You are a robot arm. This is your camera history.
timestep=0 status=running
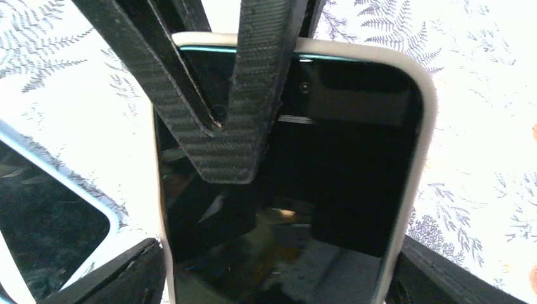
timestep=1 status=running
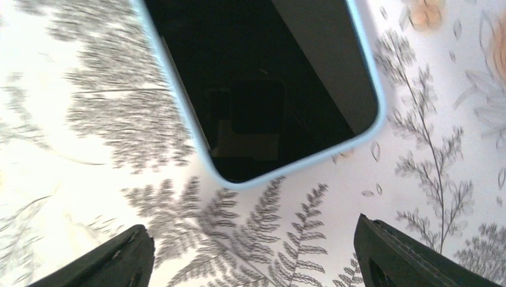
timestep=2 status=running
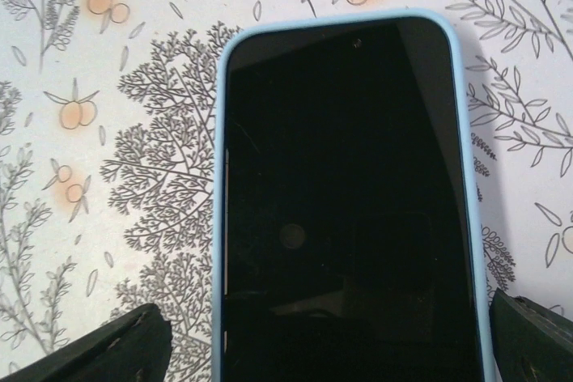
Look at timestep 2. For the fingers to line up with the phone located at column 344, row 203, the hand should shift 0.2 centimetres to the right.
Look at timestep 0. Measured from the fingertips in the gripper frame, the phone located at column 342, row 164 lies 1.8 centimetres to the right, 3.8 centimetres up and 0.6 centimetres back.
